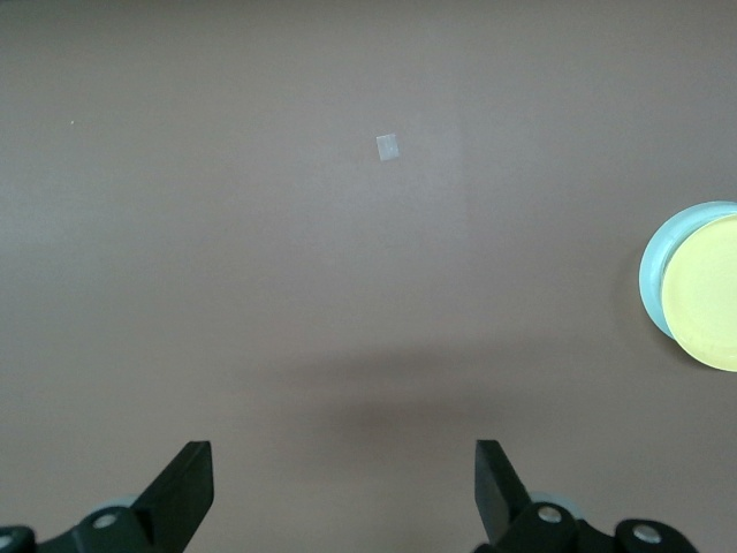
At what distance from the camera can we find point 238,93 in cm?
55.6

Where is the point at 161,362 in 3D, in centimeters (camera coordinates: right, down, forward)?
(-28.3, 10.9, 59.9)

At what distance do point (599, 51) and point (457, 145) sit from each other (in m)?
0.195

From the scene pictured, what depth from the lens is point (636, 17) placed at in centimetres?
51.3

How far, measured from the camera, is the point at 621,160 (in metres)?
0.531

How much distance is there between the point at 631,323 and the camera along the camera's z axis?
55.0 centimetres

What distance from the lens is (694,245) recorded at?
0.502 metres

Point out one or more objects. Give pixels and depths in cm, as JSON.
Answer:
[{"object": "yellow plate", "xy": [708, 294], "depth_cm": 51.0}]

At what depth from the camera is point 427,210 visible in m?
0.553

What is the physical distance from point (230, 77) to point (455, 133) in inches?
11.33

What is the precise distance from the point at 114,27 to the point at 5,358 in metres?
0.470

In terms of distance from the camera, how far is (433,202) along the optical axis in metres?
0.551

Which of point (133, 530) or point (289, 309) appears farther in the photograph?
point (289, 309)

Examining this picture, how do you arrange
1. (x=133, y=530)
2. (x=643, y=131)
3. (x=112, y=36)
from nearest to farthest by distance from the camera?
(x=133, y=530) → (x=643, y=131) → (x=112, y=36)

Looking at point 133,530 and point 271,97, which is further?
point 271,97

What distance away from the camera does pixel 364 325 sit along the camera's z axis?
0.573m

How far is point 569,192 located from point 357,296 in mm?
289

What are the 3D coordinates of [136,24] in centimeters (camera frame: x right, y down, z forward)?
(-29.6, -32.3, 55.6)
